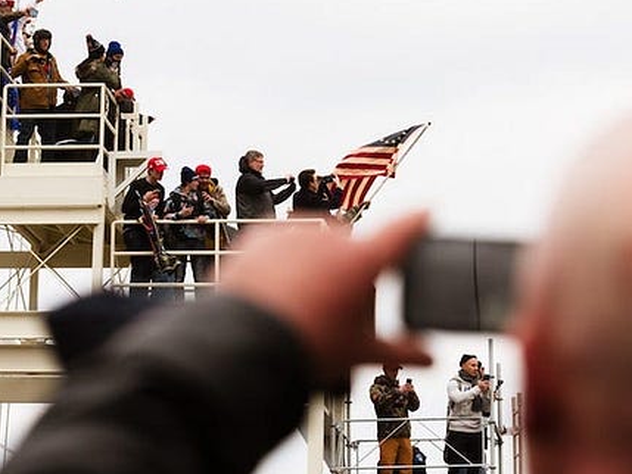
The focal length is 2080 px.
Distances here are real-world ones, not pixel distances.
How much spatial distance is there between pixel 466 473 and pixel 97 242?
16.7ft

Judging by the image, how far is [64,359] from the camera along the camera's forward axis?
1445 mm

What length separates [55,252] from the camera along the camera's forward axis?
25.6 metres

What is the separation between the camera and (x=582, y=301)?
3.75 ft

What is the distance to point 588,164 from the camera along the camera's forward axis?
117cm

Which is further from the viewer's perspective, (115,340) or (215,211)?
(215,211)

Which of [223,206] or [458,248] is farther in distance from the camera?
[223,206]

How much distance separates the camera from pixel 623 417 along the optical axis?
114 centimetres

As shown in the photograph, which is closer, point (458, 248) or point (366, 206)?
point (458, 248)

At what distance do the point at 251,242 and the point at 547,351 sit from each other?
297mm

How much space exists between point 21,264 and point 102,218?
1878mm

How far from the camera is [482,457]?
23.6 metres

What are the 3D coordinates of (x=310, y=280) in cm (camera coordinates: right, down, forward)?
(0, 3, 131)

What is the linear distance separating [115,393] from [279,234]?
0.19 meters

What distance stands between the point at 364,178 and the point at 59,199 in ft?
11.9

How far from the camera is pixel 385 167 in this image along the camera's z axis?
2448 cm

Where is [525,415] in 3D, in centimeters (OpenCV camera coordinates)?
(12, 11, 123)

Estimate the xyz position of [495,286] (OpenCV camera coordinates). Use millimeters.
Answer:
(124, 34, 1436)

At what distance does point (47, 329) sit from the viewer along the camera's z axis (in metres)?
1.42

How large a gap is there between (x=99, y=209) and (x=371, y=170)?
10.8 feet

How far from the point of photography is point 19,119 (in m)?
25.6
